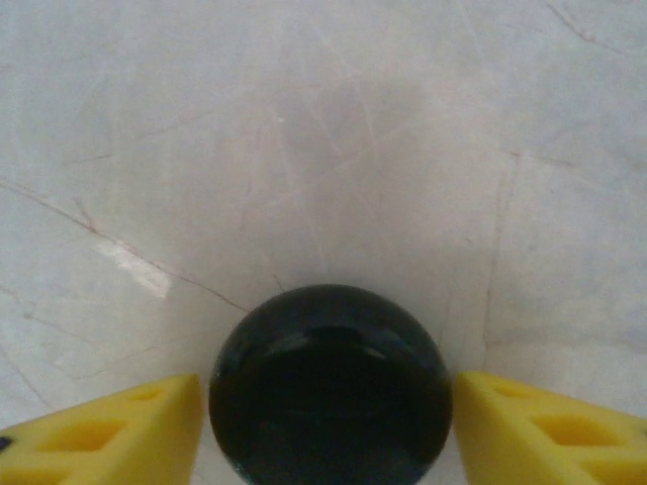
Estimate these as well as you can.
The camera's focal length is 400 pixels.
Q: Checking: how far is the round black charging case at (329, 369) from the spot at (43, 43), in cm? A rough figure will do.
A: Around 9 cm.
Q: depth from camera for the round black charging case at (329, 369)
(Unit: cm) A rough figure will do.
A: It's about 7 cm away.
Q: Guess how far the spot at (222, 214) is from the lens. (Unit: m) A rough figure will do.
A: Looks like 0.09 m.
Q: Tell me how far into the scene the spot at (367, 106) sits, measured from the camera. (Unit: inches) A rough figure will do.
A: Its depth is about 3 in.
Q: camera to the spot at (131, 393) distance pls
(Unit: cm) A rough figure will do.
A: About 8 cm from the camera.
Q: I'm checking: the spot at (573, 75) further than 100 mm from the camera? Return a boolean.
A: False
